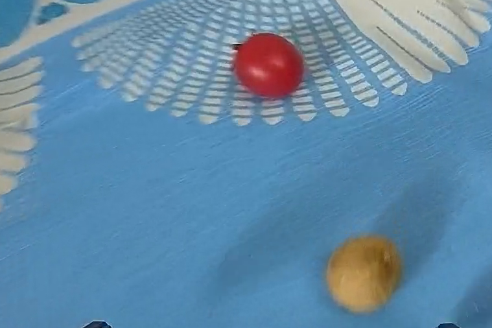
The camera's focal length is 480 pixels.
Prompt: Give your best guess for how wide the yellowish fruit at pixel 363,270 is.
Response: 2.4 centimetres

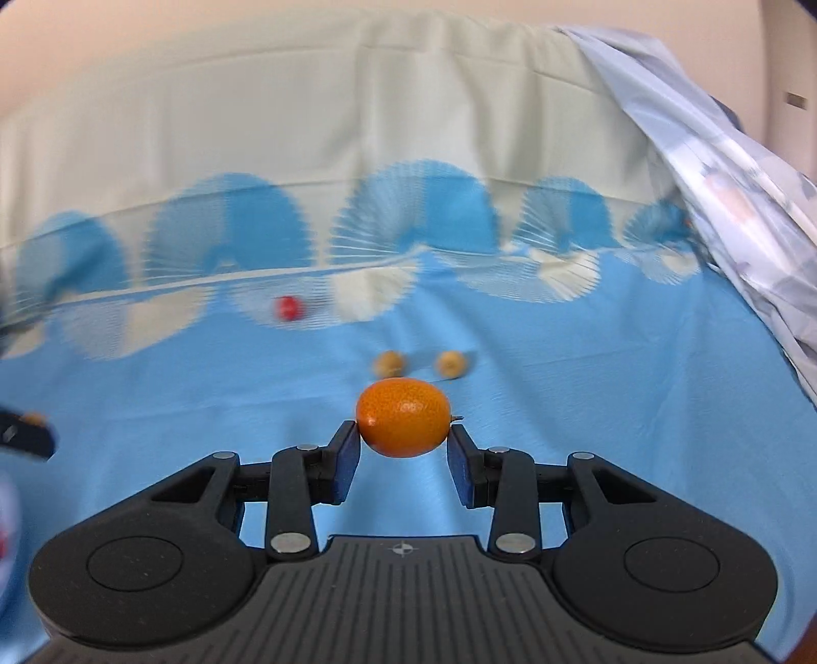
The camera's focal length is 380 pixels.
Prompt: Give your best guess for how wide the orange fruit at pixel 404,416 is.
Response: 3.4 centimetres

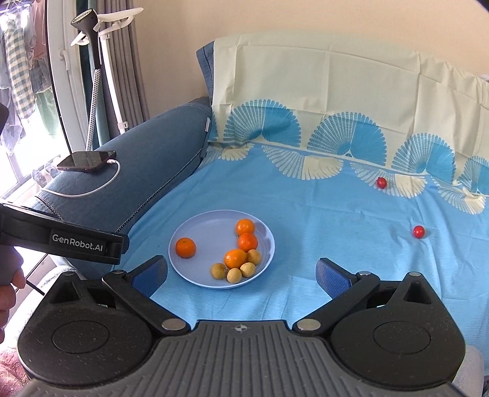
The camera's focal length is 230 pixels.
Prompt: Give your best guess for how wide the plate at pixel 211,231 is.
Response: 19.4 centimetres

